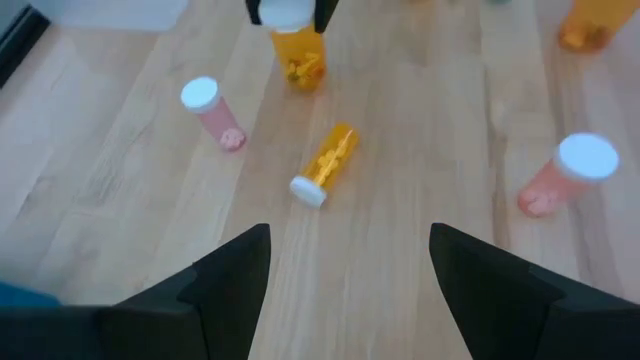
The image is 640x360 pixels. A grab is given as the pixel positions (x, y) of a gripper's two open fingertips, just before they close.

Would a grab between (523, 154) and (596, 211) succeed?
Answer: Yes

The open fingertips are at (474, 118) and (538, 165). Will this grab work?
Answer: No

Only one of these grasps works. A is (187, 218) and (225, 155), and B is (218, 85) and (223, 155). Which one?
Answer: B

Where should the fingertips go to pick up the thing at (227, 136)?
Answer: [[190, 135], [244, 102]]

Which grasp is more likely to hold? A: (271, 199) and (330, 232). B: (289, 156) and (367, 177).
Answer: B

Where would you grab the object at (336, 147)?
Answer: [[303, 154], [354, 176]]

